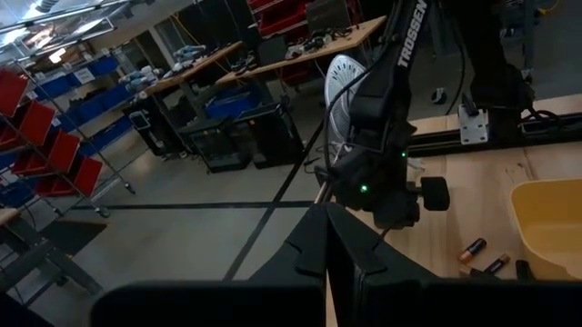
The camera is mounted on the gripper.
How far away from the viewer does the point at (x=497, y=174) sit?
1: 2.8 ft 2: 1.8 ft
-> 2
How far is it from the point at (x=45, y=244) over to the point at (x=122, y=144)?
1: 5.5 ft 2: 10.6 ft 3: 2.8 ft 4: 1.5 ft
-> 2
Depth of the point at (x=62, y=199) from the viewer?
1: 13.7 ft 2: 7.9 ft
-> 1
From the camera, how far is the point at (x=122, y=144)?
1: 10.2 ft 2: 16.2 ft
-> 2
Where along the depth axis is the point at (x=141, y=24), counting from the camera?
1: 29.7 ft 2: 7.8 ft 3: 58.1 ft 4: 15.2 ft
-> 4
